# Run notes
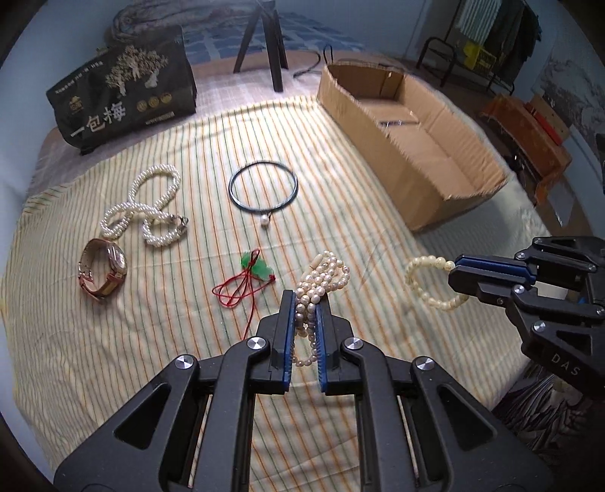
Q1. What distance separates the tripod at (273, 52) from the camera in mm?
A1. 292

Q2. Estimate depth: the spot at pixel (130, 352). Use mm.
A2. 143

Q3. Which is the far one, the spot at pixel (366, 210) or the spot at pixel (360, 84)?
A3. spot at pixel (360, 84)

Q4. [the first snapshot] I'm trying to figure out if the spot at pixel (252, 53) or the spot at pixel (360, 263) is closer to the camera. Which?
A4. spot at pixel (360, 263)

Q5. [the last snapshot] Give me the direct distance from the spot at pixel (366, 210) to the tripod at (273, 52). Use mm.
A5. 308

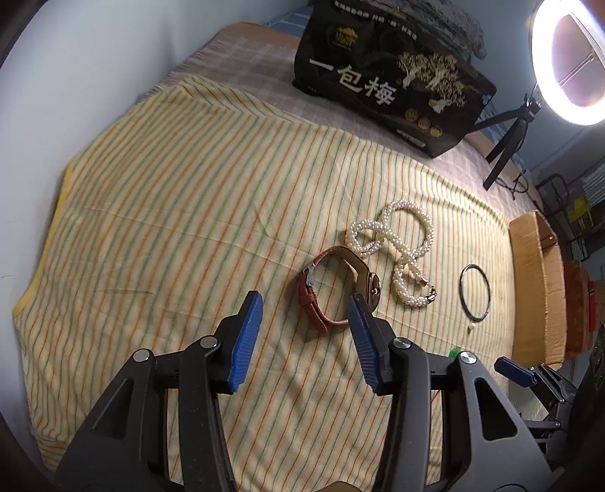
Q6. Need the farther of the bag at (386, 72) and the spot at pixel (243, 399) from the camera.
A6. bag at (386, 72)

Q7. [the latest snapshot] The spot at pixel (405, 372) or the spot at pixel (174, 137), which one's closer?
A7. spot at pixel (405, 372)

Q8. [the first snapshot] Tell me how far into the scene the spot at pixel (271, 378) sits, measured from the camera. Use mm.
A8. 67

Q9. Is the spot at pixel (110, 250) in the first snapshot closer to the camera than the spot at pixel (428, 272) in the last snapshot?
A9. Yes.

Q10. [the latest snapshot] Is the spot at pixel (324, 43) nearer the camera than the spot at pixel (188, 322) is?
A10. No.

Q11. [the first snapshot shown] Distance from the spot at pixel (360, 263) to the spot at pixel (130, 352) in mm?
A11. 223

